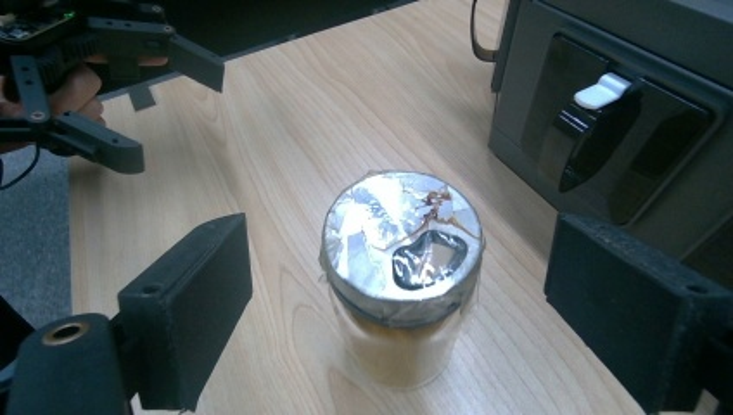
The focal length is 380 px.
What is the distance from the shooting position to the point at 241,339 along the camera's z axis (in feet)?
0.782

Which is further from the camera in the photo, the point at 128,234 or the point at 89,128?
the point at 128,234

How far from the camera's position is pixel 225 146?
14.18 inches

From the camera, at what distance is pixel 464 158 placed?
335 millimetres

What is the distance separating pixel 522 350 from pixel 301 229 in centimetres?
17.3

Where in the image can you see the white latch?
(605,92)

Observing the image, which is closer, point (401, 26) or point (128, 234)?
point (128, 234)

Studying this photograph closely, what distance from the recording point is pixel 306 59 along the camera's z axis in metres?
0.455

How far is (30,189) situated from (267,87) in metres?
1.365

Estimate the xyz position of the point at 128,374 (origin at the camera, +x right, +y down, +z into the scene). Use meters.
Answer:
(-0.039, 0.027, 0.062)

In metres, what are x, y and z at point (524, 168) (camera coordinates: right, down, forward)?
(0.130, -0.032, 0.309)

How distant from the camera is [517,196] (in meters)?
0.306

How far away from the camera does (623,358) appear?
0.077m

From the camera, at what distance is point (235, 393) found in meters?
0.218

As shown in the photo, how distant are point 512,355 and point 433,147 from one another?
18.9cm

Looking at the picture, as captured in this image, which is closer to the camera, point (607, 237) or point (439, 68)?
point (607, 237)

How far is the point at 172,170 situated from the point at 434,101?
264 millimetres

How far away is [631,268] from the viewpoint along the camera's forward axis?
7.3cm
